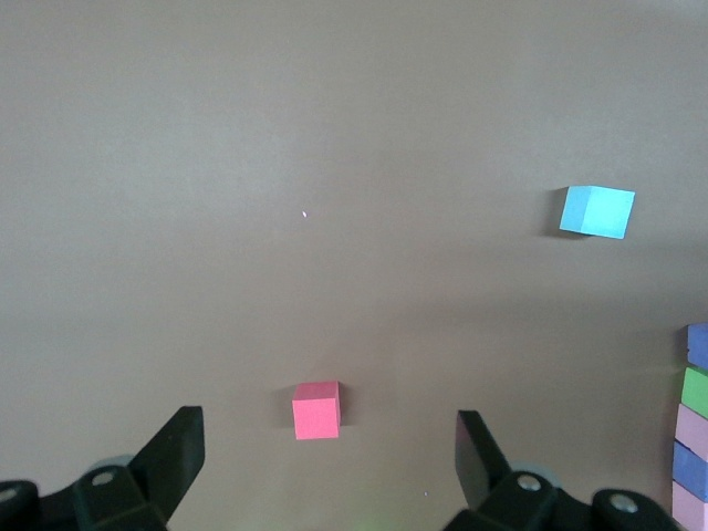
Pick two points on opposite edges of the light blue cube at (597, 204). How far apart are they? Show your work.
True span ≈ 6.2 cm
Opposite edges: (593, 235), (600, 187)
Apparent span = √((600 − 593)² + (235 − 187)²) = 49 px
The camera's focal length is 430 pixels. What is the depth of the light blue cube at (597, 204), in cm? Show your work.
Distance = focal length × true span / apparent span = 430 × 6.2 / 49 = 54.4 cm
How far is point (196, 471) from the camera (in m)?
0.144
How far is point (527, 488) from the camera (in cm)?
10.2
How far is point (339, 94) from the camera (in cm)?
58.1
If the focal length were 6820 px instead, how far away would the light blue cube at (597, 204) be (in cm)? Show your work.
Distance = focal length × true span / apparent span = 6820 × 6.2 / 49 = 862.9 cm
